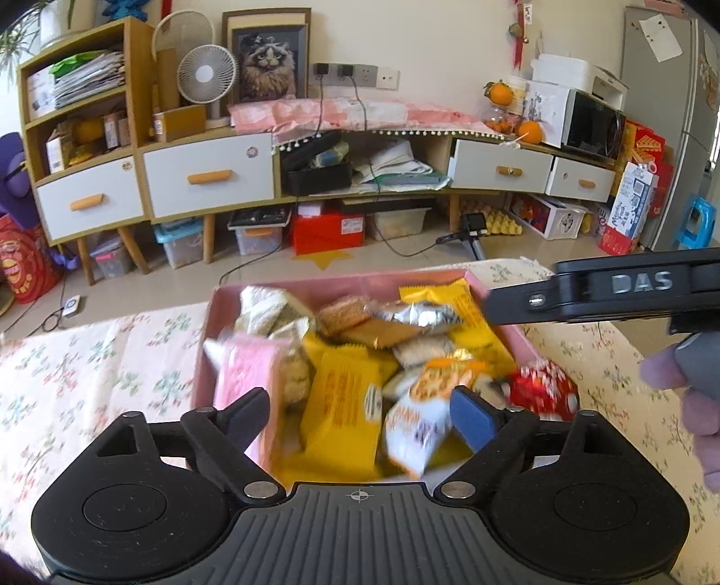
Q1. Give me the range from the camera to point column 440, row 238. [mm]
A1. 1088 mm.

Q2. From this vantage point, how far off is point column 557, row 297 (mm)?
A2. 118 mm.

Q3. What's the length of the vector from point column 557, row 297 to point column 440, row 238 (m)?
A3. 1.016 m.

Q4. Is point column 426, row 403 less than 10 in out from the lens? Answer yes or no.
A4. Yes.

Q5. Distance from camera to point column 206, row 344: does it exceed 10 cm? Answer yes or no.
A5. Yes.

